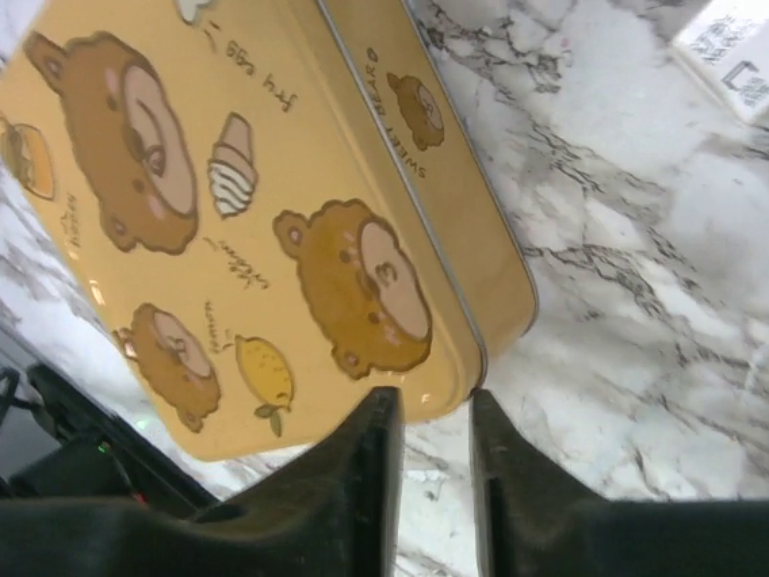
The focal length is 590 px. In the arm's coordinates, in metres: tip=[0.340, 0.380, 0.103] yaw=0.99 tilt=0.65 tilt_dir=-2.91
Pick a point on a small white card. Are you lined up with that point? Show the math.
Small white card: at (757, 44)
Where the gripper would land if lowered straight down: (558, 286)
Gap right in the picture ≈ 0.054 m
Gap up in the picture ≈ 0.082 m
Picture right, in the arm's axes = (cos(yaw), sin(yaw)) = (cos(0.99), sin(0.99)) = (0.549, 0.836)
Picture up, in the arm's axes = (-sin(yaw), cos(yaw)) = (-0.836, 0.549)
Move = gap right × picture right + gap up × picture up = 0.054 × (0.549, 0.836) + 0.082 × (-0.836, 0.549) = (-0.039, 0.090) m
Goal = tip + move = (0.340, 0.380) + (-0.039, 0.090) = (0.301, 0.470) m
Distance to move = √((-0.039)² + 0.090²) = 0.098 m
Lined up (within 0.02 m)? 0.098 ≥ 0.02, so no
